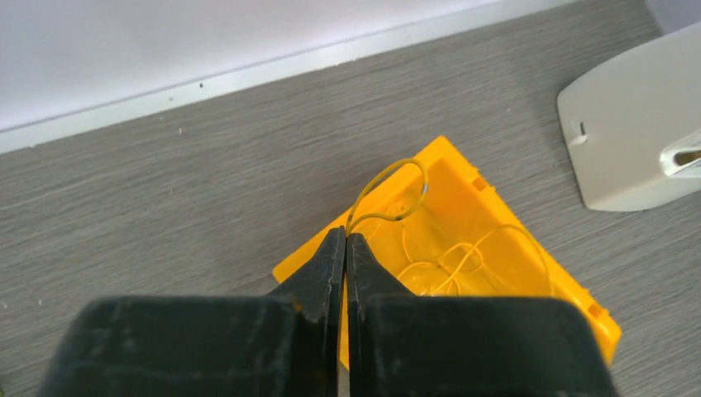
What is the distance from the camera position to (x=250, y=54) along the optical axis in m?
0.281

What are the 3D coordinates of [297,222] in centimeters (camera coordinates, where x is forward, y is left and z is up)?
(26.2, 4.1, -1.6)

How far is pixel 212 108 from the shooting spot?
0.277m

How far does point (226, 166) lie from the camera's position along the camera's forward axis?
10.52 inches

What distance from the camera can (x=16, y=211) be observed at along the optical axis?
9.67 inches

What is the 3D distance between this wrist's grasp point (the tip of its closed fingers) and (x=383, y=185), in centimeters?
5.4

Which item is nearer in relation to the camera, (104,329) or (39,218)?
(104,329)

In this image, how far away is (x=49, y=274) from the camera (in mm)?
238

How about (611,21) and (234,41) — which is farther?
(611,21)

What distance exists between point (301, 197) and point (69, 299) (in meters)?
0.168

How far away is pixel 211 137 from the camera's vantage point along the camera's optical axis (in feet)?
0.891

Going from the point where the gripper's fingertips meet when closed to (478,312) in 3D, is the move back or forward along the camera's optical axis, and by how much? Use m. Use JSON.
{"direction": "back", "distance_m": 0.115}

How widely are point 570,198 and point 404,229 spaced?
0.466ft

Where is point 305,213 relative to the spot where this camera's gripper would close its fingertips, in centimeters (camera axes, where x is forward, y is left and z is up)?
(11.4, 3.2, 0.7)

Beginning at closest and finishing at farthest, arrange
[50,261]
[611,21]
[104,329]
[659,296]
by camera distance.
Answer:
[104,329], [50,261], [659,296], [611,21]

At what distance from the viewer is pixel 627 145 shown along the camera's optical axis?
0.801 ft

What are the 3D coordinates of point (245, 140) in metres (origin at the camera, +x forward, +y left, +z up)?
(0.273, 0.082, 0.046)

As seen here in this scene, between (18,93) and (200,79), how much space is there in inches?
4.59

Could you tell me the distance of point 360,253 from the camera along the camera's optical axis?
0.379 feet

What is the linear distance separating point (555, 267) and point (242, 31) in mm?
256

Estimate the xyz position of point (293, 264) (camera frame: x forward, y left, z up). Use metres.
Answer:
(0.178, 0.030, -0.032)

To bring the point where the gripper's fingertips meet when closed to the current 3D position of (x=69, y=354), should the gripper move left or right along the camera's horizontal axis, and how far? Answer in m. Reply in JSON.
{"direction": "left", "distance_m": 0.022}

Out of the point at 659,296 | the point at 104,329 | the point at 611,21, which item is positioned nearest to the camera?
the point at 104,329

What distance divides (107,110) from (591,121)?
36.8 centimetres

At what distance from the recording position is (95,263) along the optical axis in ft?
0.794

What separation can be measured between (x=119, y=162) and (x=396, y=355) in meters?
0.291

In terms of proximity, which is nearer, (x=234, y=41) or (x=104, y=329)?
(x=104, y=329)
